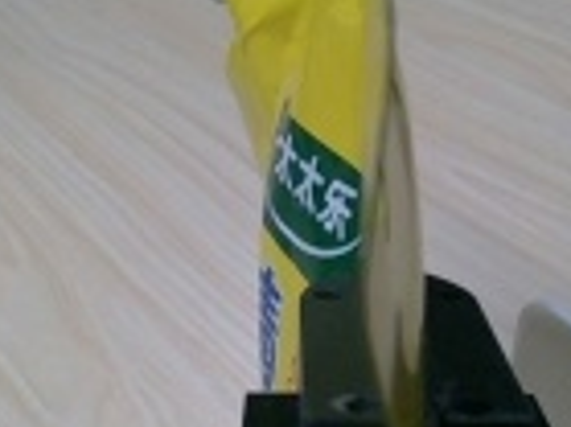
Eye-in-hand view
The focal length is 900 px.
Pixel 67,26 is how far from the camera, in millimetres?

538 mm

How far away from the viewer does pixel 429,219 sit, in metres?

0.374 m

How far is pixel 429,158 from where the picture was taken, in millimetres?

399 mm

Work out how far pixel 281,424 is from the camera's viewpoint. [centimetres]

8.7 cm

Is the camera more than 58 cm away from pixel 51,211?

nope

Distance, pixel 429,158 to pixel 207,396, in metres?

0.147 m

